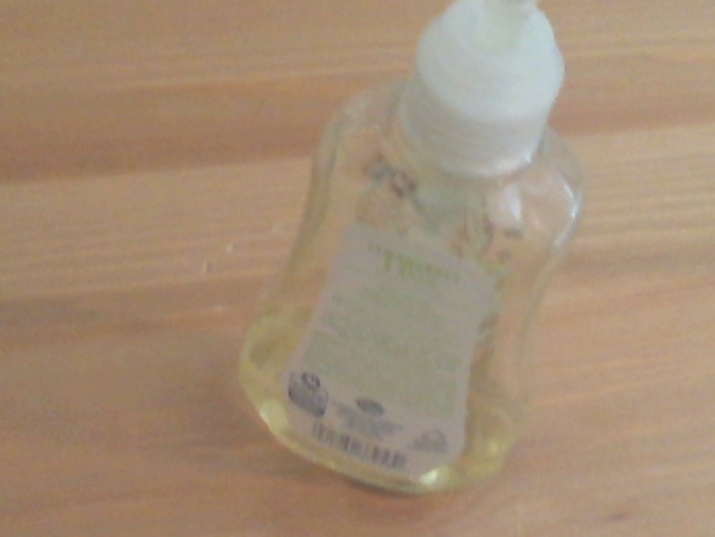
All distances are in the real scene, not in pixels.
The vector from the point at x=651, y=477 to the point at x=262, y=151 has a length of 15.6 centimetres.
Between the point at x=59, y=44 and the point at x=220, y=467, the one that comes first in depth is the point at x=220, y=467.
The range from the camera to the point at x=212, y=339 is 36.3 centimetres.
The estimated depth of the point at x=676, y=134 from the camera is 43.3 centimetres.
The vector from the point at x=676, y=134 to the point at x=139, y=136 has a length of 18.1 centimetres.
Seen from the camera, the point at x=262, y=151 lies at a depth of 40.4 centimetres.
